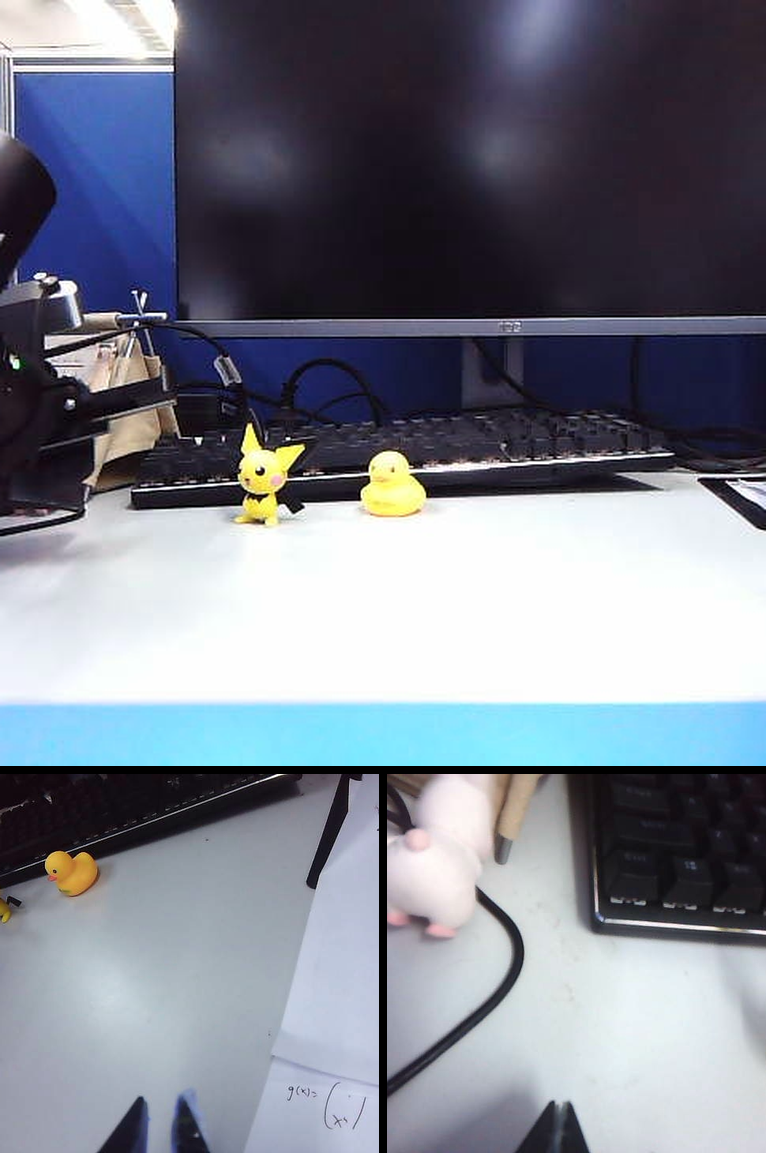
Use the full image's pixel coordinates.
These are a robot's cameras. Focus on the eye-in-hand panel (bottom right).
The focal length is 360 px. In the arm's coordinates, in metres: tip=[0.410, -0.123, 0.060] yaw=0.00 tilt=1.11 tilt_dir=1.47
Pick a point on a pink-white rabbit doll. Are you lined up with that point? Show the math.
Pink-white rabbit doll: pixel (430, 862)
Going straight down, the gripper lands at: (546, 1127)
Error right in the image ≈ -0.050 m
Error up in the image ≈ 0.071 m
Image right, in the arm's axes = (cos(yaw), sin(yaw)) = (cos(0.00), sin(0.00)) = (1.000, 0.000)
Image up, in the arm's axes = (-sin(yaw), cos(yaw)) = (0.000, 1.000)
Move = error right × image right + error up × image up = -0.050 × (1.000, 0.000) + 0.071 × (0.000, 1.000) = (-0.050, 0.071) m
Goal = tip + move = (0.410, -0.123) + (-0.050, 0.071) = (0.360, -0.052) m
Distance to move = √((-0.050)² + 0.071²) = 0.087 m
Lined up (within 0.02 m)? 0.087 ≥ 0.02, so no
